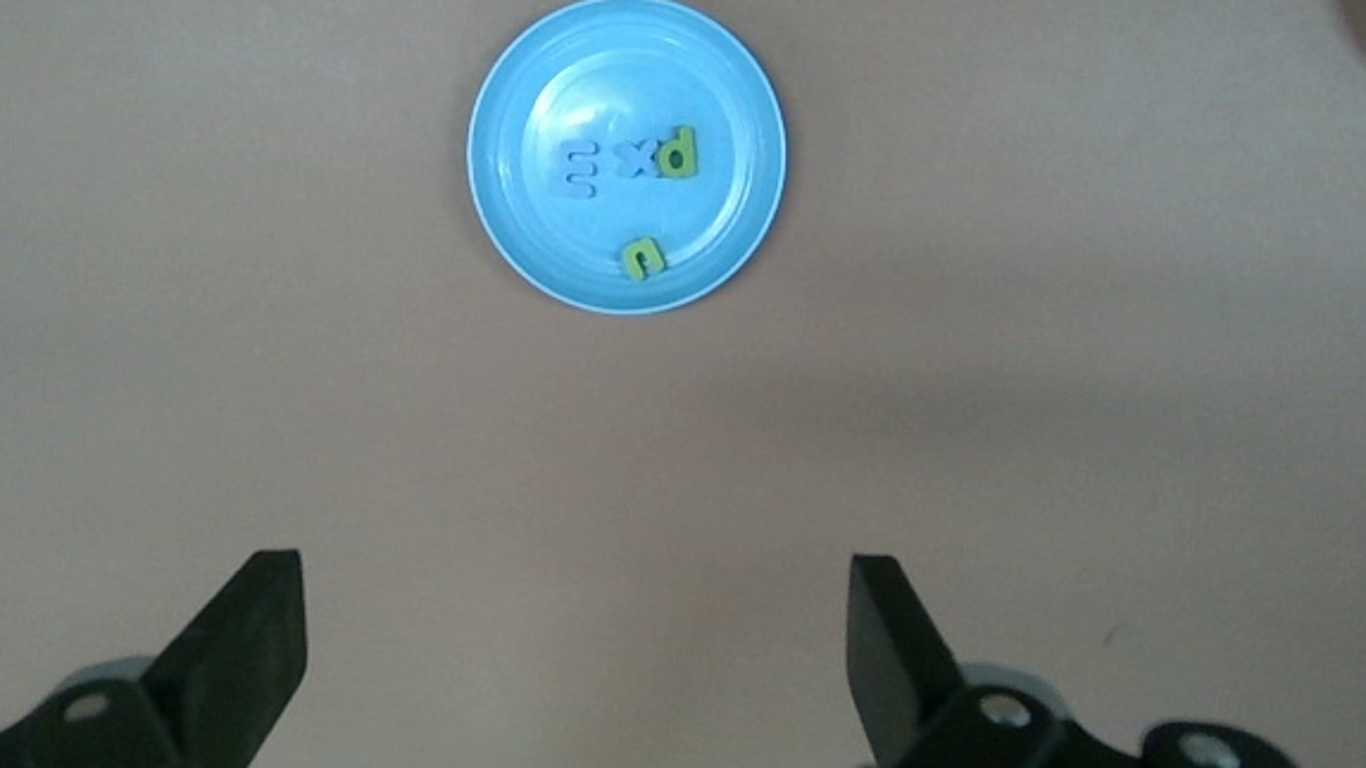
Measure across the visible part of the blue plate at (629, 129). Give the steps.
Physical size ~ 19.8 cm
Edges: (470, 154), (784, 154)
Apparent size = 784 - 470 = 314 px
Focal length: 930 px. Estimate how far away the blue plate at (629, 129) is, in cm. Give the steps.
Distance from the camera = focal length * physical size / apparent size = 930 * 19.8 / 314 = 58.6 cm
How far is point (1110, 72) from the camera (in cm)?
59.0
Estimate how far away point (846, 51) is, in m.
0.591
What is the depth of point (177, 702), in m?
0.113
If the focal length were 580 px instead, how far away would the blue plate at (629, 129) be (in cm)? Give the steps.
Distance from the camera = focal length * physical size / apparent size = 580 * 19.8 / 314 = 36.6 cm
